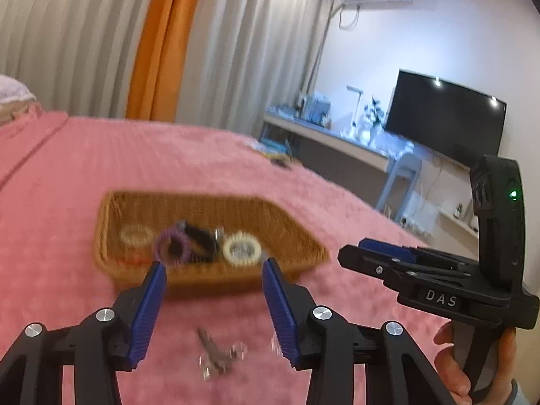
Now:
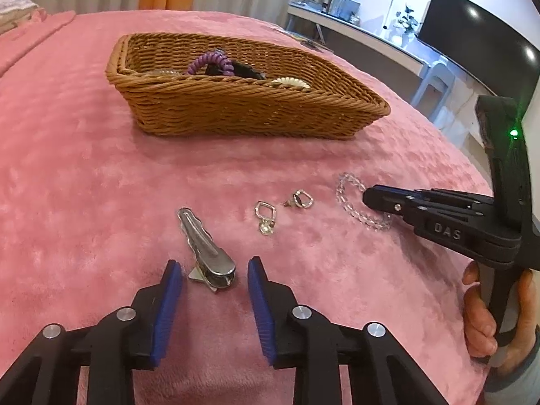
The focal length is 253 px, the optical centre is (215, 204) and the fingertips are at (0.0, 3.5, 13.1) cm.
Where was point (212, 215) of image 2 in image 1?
[169, 367]
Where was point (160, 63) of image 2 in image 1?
[137, 219]
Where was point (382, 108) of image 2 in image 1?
[319, 260]
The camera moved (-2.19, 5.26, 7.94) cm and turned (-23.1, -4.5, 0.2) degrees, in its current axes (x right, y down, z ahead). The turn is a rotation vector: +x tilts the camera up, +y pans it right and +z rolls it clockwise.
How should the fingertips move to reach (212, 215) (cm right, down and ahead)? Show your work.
Match in image 1: (169, 367)
Lens distortion: too large to triangulate
Estimated depth ≈ 15.6 cm
Right of the camera = (x − centre x) × depth ÷ focal length = (212 − 215) × 15.6 ÷ 253 = -0.2 cm
Down from the camera = (y − centre y) × depth ÷ focal length = (215 − 204) × 15.6 ÷ 253 = 0.7 cm
From the fingertips = (right, down, depth) − fingertips = (-0.2, 0.7, 15.6) − (0.0, 3.5, 13.1) = (-0.2, -2.8, 2.5) cm
Between the fingers? no
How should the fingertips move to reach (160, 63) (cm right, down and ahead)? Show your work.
Match in image 1: (137, 219)
Lens distortion: too large to triangulate
Estimated depth ≈ 27.9 cm
Right of the camera ≈ -6.9 cm
Down from the camera ≈ -17.9 cm
From the fingertips = (right, down, depth) − fingertips = (-6.9, -17.9, 27.9) − (0.0, 3.5, 13.1) = (-6.9, -21.4, 14.8) cm
Between the fingers? no
